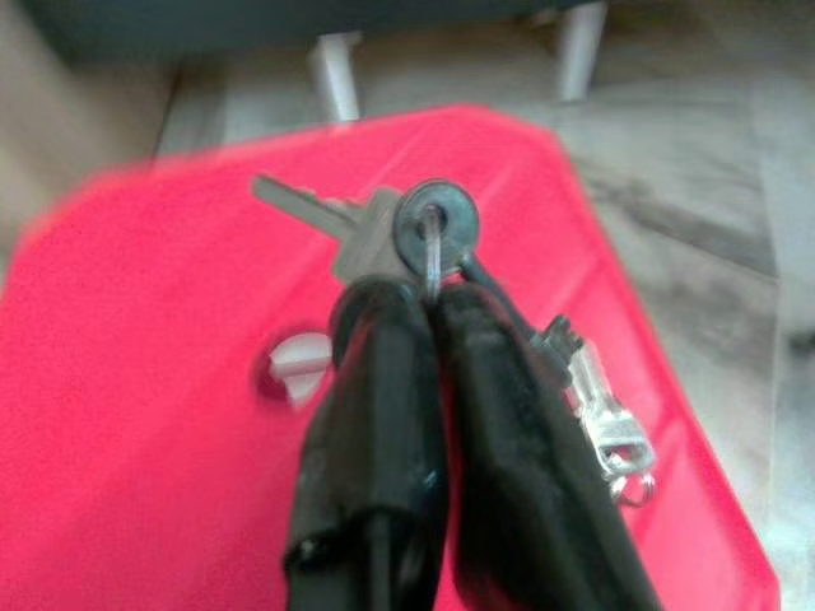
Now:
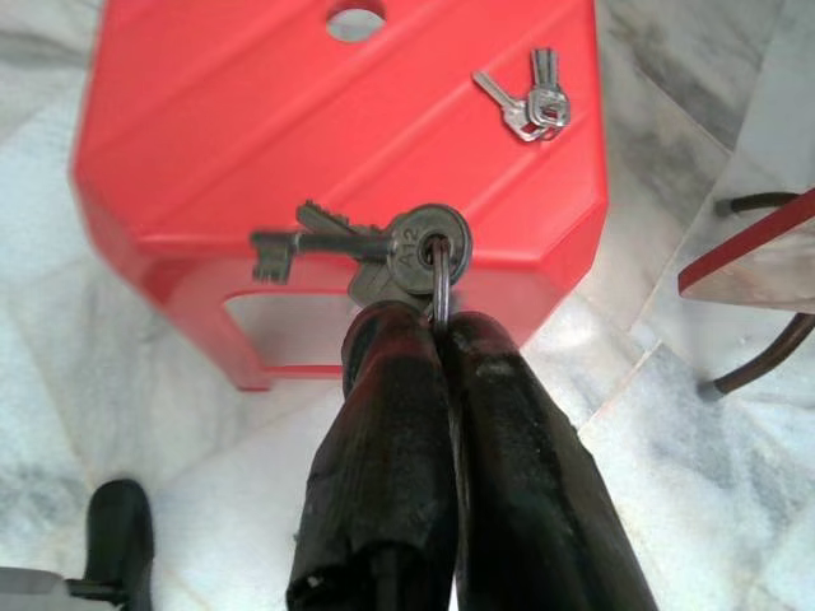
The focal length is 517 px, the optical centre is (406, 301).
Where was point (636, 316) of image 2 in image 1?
[762, 511]
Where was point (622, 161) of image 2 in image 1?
[661, 323]
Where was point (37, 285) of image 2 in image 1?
out of view
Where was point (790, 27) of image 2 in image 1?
[769, 146]
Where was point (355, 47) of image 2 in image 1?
[305, 399]
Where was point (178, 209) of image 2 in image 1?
out of view
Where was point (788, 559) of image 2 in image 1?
out of view
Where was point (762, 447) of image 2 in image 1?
out of view
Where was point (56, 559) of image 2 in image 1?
out of view
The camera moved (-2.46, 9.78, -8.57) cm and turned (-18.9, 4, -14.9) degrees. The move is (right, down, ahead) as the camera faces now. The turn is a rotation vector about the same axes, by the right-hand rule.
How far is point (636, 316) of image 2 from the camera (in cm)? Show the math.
Match in image 1: (762, 511)
Lens distortion: small
Without the rotation = (762, 511) rotated by (18.9, -4, 14.9) degrees = (646, 395)
Disparity in y = 395 - 316 = 79 px
Pixels from centre = 395 - 301 = 94 px
Depth = (focal length × move down - pixels from centre × move ahead) / disparity = (517 × 9.78 - 94 × (-8.57)) / 79 = (5056.26 - (-805.58)) / 79 = 5861.84 / 79 = 74.2 cm
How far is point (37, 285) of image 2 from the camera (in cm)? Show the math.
Match in image 1: out of view, so can't triangulate
Depth by eye ≈ 68.6 cm
